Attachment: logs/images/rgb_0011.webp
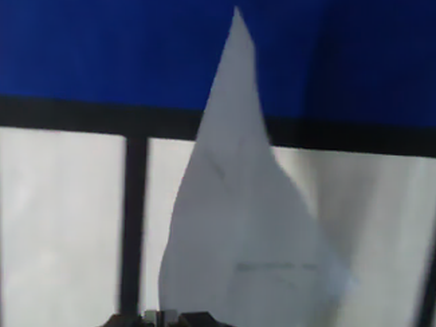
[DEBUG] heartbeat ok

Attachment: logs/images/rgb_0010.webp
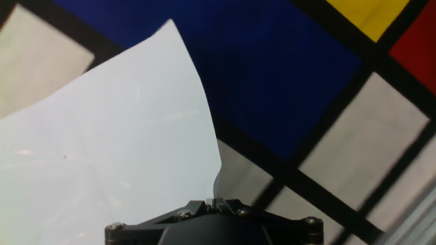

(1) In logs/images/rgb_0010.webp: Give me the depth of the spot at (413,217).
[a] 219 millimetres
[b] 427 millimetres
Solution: b
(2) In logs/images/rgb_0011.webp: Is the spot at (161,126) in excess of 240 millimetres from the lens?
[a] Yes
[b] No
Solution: a
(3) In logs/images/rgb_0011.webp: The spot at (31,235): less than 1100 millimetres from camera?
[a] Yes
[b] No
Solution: a
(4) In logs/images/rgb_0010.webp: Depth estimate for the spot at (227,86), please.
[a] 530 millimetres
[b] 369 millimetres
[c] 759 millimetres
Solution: b
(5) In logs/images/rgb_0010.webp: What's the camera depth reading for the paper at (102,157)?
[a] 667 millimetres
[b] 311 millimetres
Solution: b
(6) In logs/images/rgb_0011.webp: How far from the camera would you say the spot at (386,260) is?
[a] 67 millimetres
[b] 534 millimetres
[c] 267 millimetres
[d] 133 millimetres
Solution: b
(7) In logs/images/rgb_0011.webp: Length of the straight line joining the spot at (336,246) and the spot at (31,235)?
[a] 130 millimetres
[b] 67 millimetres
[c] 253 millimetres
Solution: c
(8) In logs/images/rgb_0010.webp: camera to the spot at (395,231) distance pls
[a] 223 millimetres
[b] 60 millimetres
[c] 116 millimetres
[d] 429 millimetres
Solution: d
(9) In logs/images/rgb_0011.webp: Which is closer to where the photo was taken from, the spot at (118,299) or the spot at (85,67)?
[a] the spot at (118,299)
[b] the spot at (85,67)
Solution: b
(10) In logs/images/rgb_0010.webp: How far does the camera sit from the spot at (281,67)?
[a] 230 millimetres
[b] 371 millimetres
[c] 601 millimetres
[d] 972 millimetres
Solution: b
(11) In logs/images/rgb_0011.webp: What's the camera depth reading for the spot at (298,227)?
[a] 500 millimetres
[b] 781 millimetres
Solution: a
